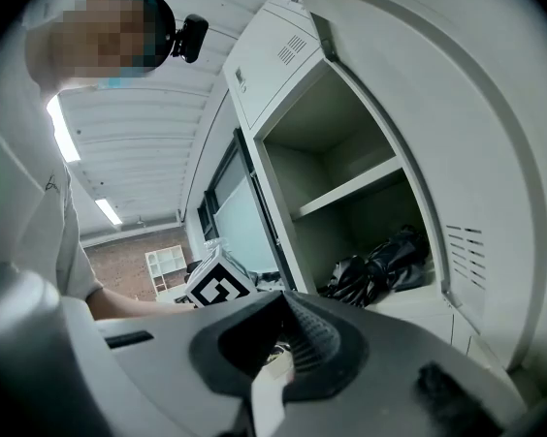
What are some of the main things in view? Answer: Open locker, crumpled black item, person, ceiling lights, window
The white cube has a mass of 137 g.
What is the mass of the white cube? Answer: The white cube has a mass of 137 g.
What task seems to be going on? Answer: Putting something in or taking something out of a locker
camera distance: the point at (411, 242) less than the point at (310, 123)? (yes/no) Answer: Yes.
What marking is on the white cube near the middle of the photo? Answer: It has a black square marker with a blocky white pattern inside.
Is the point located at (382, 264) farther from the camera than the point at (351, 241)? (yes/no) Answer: No.
